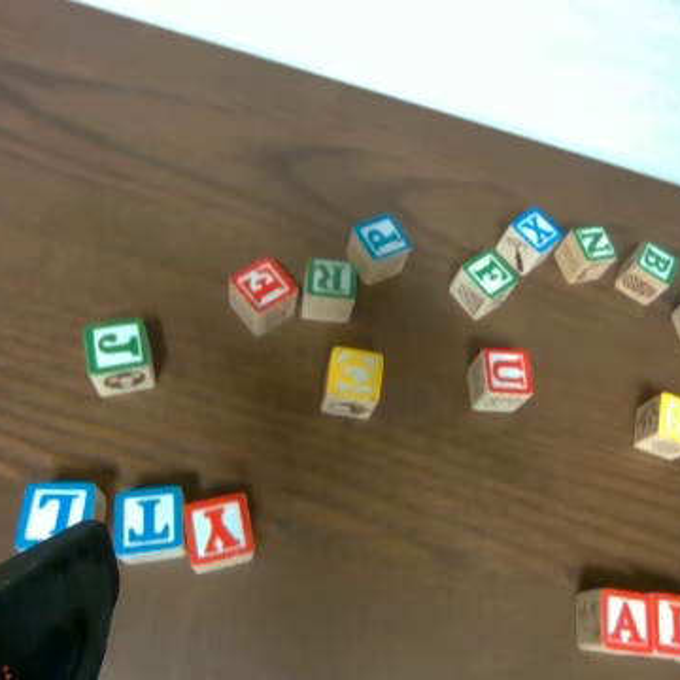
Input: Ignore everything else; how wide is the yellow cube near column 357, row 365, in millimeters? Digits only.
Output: 30
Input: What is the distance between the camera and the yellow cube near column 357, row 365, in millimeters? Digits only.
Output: 353
